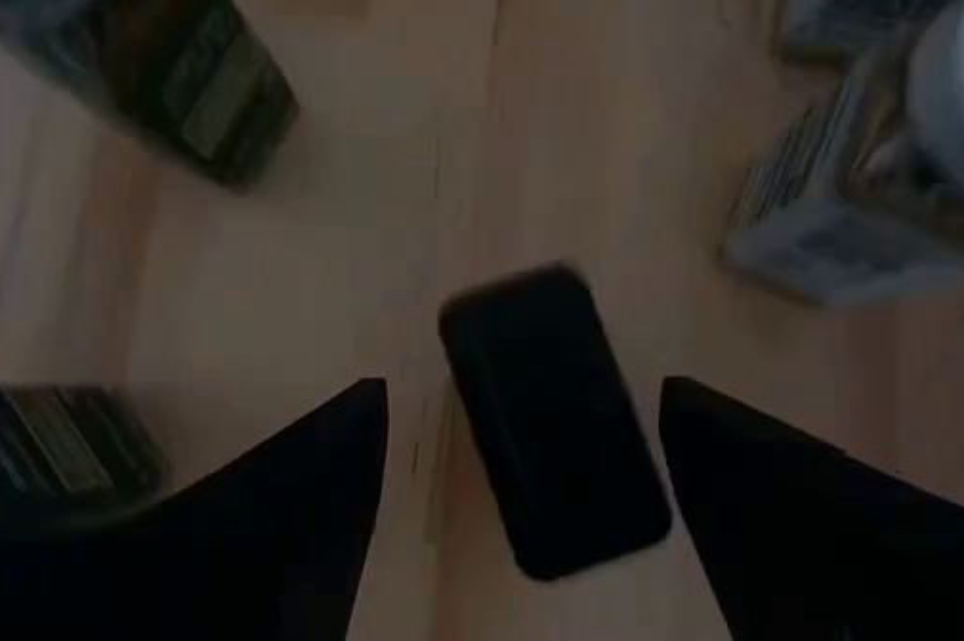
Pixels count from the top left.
how much left or right till im lined up with the white-lidded spice jar at (911, 189)
(in m) right: 0.074 m
How far in the gripper's pointing direction does the white-lidded spice jar at (911, 189) lie beyond the fingertips? (in m) 0.021 m
